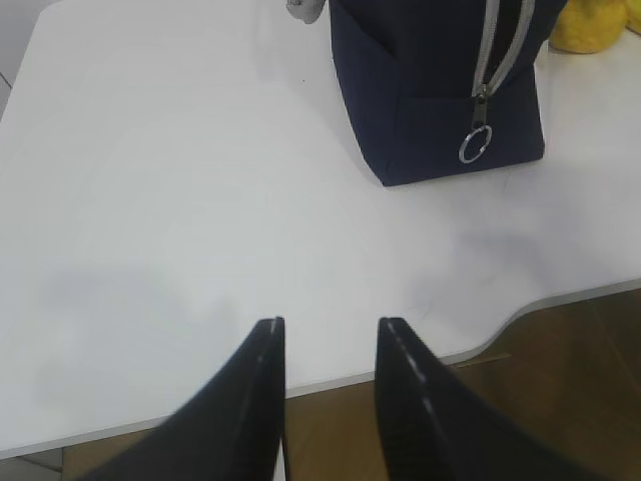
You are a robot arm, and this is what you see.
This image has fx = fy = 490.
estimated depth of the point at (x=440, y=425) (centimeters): 7.4
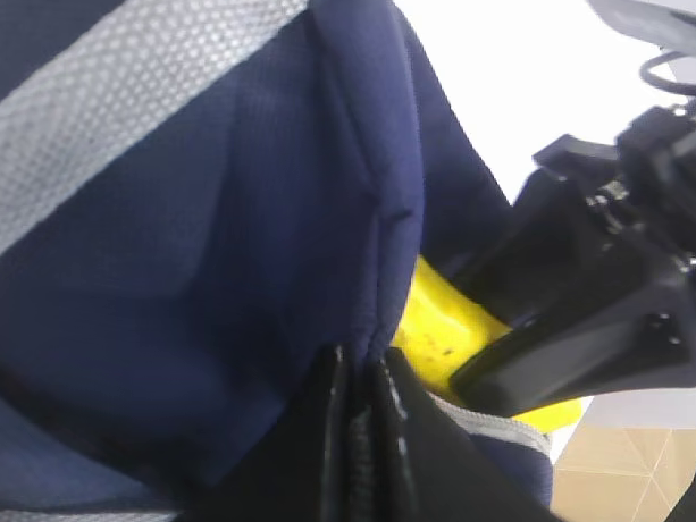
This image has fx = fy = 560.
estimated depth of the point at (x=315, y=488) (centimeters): 7.0
